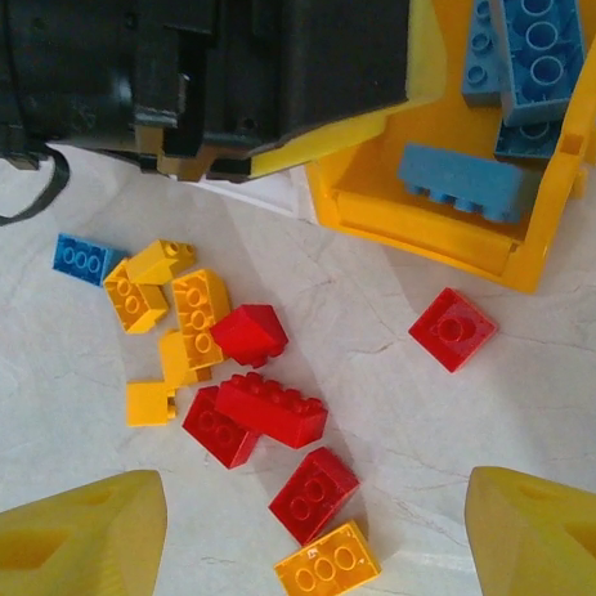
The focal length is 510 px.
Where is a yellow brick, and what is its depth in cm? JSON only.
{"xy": [164, 258], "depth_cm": 34.5}
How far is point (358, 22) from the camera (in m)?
0.131
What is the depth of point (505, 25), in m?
0.221
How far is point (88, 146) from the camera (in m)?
0.157
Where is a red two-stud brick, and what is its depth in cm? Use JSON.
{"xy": [321, 485], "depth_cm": 29.3}
